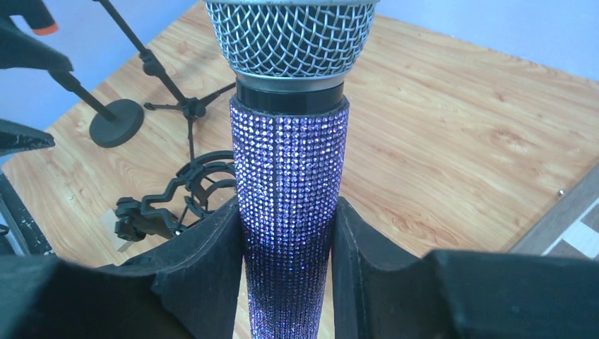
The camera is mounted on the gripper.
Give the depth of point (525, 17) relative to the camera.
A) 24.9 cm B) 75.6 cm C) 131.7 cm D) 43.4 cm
D
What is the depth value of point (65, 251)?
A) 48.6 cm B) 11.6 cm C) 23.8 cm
A
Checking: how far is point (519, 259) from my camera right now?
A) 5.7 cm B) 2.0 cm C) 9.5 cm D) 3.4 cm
D
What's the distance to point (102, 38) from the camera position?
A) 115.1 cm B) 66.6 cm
B
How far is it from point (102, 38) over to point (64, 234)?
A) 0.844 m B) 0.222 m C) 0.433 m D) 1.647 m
C
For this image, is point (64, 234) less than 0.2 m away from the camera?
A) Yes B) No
B
